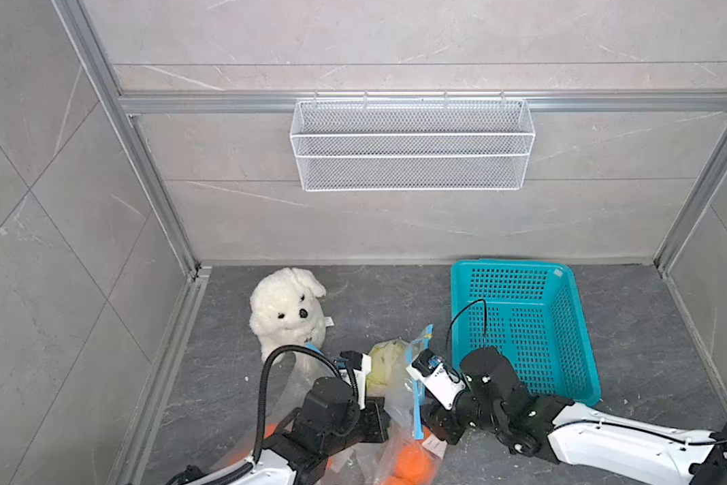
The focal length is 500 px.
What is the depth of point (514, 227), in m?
1.192
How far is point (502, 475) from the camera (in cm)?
89.5
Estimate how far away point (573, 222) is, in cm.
117.5
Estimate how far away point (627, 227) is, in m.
1.192
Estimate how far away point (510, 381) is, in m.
0.670
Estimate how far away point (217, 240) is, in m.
1.224
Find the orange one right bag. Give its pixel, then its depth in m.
(411, 465), 0.839 m
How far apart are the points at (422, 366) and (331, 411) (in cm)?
15.1
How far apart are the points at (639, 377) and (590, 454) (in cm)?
52.7
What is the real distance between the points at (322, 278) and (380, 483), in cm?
55.7
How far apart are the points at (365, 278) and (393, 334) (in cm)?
17.7
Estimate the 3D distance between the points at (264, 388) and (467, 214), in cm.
66.8
